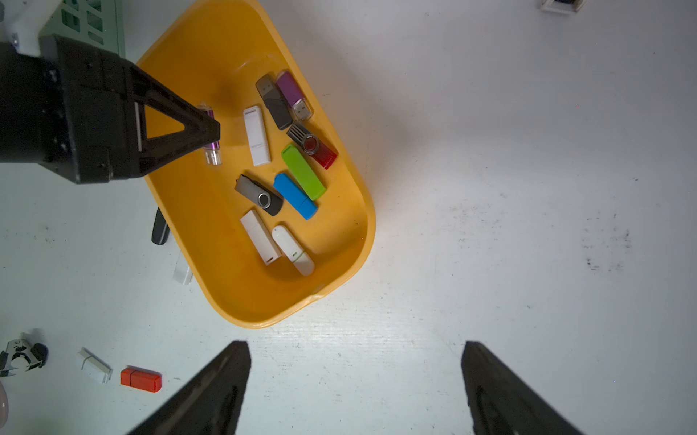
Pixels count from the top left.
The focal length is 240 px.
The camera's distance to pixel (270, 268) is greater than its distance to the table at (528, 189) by 5 cm.
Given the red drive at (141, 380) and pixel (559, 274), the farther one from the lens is the red drive at (141, 380).
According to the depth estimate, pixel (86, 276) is 31 cm from the camera.
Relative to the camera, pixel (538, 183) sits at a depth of 21 cm.
